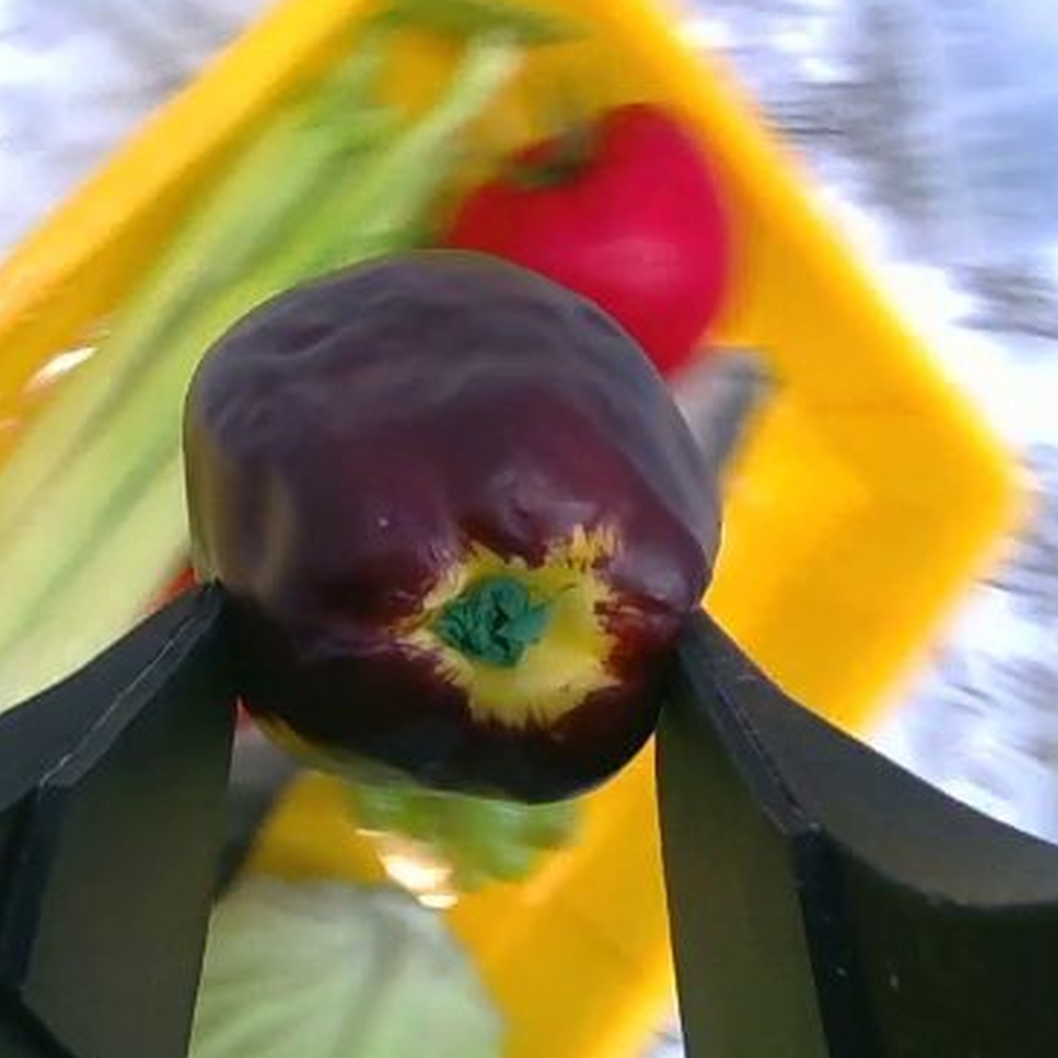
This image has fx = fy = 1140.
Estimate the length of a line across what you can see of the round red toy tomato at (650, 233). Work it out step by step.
Actual size ≈ 6.3 cm
Opposite edges: (520, 154), (728, 281)
Size in pixels = √((728 − 520)² + (281 − 154)²) = 244 px
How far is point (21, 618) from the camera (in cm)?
26.1
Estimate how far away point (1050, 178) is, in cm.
38.4
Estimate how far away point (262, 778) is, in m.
0.300
